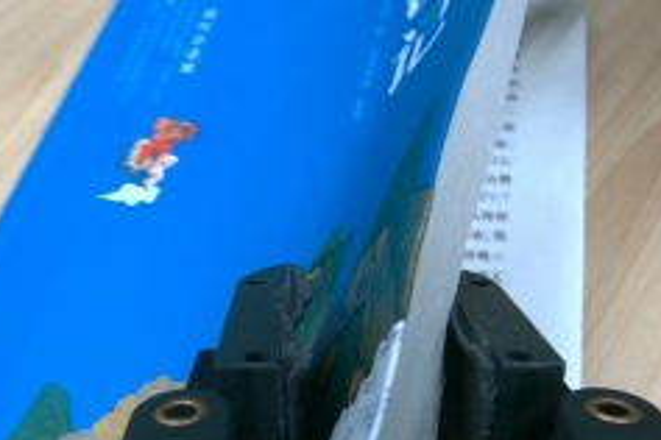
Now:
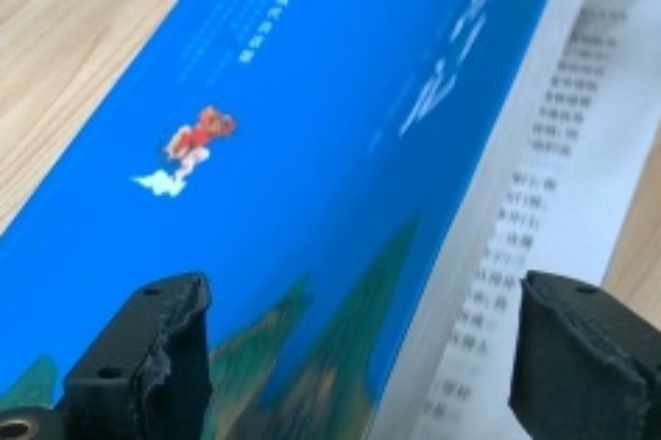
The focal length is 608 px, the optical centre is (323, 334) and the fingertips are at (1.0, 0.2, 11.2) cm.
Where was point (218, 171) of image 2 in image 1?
[189, 175]
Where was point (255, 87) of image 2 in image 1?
[205, 91]
